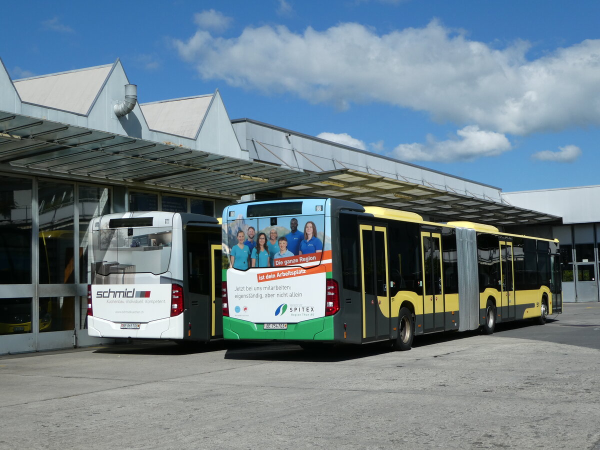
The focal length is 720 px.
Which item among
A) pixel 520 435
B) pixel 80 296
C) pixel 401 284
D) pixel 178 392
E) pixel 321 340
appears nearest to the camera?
pixel 520 435

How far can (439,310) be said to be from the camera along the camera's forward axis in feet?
56.0

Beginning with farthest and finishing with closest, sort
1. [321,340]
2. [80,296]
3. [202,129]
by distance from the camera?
1. [202,129]
2. [80,296]
3. [321,340]

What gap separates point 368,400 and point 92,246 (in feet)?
29.4

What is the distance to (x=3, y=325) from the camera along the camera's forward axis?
1594 cm

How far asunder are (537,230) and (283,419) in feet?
146

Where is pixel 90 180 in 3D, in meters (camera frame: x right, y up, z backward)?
(-5.35, 1.14, -18.44)

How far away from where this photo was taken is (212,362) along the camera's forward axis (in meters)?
13.8

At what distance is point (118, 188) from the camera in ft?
64.1

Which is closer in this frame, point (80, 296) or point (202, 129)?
point (80, 296)

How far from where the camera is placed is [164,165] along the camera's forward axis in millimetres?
18078

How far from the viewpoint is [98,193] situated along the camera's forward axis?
1906cm

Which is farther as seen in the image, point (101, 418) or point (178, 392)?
point (178, 392)

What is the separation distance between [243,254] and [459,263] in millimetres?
6809

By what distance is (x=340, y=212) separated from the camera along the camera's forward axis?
1334 cm

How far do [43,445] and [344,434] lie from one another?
8.93 feet

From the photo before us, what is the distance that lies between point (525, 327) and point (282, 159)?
34.8 feet

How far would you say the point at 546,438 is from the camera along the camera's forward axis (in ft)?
20.8

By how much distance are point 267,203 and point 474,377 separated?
527 cm

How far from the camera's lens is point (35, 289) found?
55.0ft

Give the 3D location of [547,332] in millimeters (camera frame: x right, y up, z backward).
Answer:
(6855, -2974, -19984)

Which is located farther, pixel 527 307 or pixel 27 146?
pixel 527 307

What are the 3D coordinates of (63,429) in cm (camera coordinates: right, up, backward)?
(-236, -204, -721)
